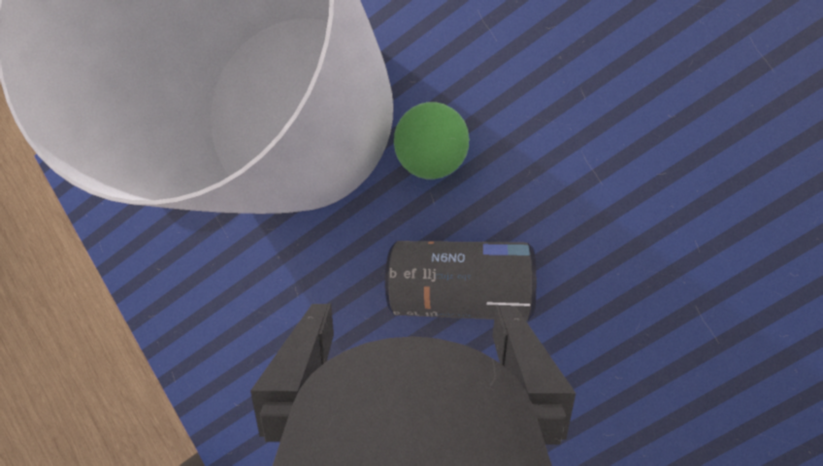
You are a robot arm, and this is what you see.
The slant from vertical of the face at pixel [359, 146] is 3°.
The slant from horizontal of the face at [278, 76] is 0°.
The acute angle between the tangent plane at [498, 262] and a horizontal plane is 31°.
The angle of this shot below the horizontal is 80°.
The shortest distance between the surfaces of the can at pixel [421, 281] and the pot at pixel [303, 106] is 6.7 centimetres.
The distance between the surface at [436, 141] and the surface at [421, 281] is 11.4 centimetres.
